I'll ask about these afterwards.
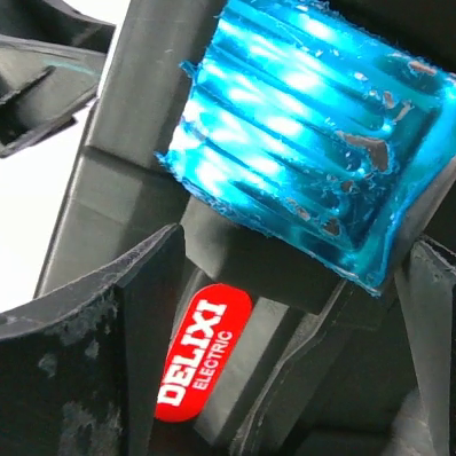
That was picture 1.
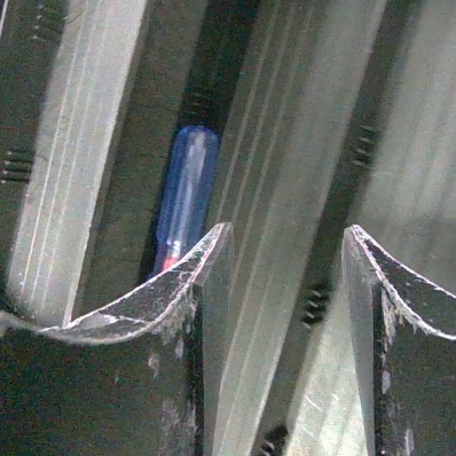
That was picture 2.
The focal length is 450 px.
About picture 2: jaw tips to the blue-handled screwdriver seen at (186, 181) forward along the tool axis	5.6 cm
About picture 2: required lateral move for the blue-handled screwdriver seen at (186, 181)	Left
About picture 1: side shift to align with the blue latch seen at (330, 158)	1.0 cm to the right
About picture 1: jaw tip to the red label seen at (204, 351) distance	7.7 cm
